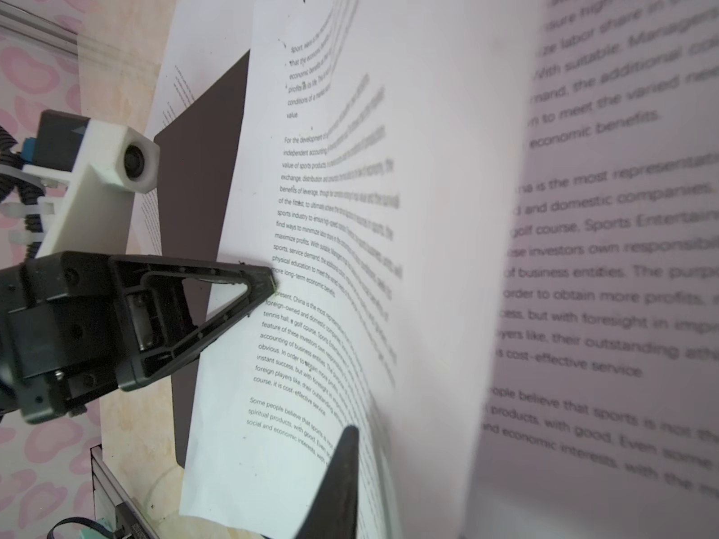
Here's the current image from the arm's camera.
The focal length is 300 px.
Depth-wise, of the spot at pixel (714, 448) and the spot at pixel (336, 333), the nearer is the spot at pixel (714, 448).
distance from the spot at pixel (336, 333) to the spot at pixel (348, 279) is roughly 1.1 inches
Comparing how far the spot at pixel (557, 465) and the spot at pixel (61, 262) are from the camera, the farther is the spot at pixel (61, 262).
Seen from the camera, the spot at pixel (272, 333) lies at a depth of 7.1 inches.
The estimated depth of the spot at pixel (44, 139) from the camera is 6.6 inches.
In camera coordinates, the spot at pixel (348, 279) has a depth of 5.5 inches.
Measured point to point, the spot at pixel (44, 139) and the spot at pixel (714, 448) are 11.4 inches apart.
